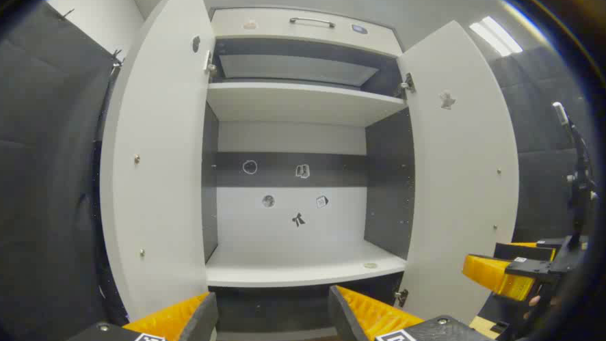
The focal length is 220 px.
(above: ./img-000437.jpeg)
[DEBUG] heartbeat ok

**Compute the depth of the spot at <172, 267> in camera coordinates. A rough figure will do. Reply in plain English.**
225mm, roughly.

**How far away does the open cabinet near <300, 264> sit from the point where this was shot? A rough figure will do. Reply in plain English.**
Maybe 492mm.

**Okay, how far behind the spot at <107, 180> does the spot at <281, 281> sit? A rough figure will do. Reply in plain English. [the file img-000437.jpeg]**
My estimate is 263mm.

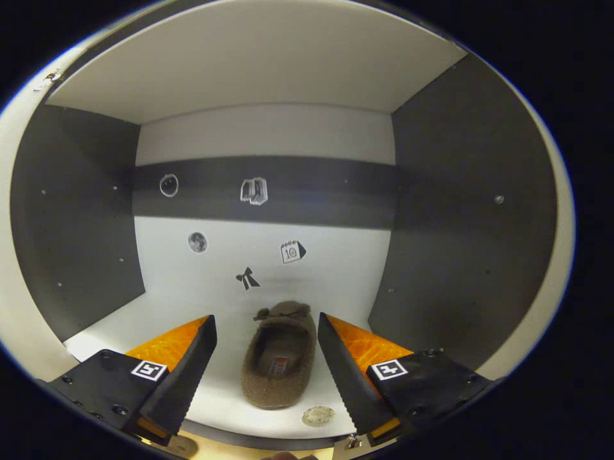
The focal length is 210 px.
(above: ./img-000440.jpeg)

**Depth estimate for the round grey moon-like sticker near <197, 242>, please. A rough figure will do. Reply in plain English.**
The camera is 322mm from the round grey moon-like sticker near <197, 242>.

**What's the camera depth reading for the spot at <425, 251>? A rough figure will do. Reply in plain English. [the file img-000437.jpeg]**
416mm or so.

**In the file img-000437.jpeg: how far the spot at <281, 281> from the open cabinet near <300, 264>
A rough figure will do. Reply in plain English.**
It comes to 113mm.

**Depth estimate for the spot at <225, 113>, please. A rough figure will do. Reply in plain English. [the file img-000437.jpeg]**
It's about 595mm away.

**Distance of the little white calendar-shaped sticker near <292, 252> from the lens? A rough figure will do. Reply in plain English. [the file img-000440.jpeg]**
That's 332mm.

